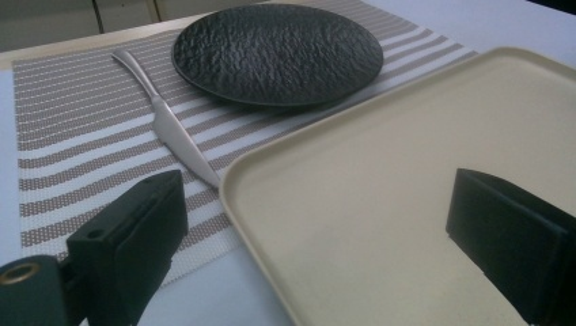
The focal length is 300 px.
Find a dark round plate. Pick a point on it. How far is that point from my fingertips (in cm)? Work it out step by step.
Where the fingertips would meet: pixel (313, 182), depth ≈ 11.4 cm
Dark round plate: pixel (266, 55), depth ≈ 31.0 cm
Ahead = object depth - fingertip depth = 31.0 - 11.4 = 19.6 cm
Right of the fingertips ≈ -3.2 cm
Down from the fingertips ≈ -12.1 cm
Total distance = sqrt(ahead^2 + right^2 + down^2) = sqrt(19.6^2 + (-3.2)^2 + (-12.1)^2) = 23.3 cm
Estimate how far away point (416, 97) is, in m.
0.275
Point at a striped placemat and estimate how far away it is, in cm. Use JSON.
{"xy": [90, 148], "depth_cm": 22.0}
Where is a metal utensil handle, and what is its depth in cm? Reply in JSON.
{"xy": [122, 56], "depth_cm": 30.3}
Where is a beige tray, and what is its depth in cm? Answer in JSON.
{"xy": [337, 194], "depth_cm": 19.9}
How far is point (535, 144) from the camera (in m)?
0.243
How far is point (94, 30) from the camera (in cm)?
105.1
